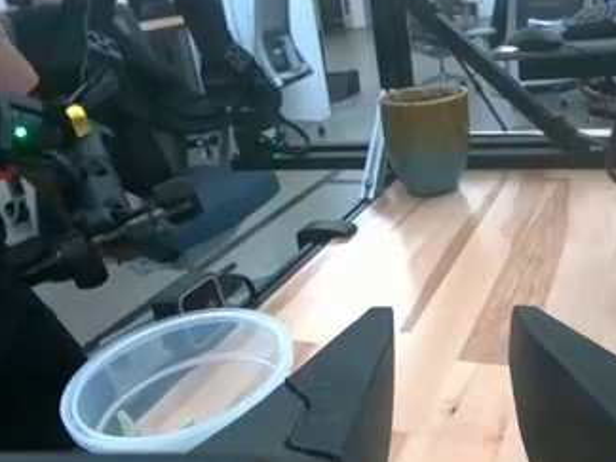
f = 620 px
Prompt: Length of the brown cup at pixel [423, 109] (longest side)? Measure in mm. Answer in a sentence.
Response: Physically, the brown cup at pixel [423, 109] is about 129 millimeters in length.

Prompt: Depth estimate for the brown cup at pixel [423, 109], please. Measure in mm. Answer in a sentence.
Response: The camera sees the brown cup at pixel [423, 109] at a depth of 666 millimeters.

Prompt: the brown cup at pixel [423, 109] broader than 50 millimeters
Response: yes

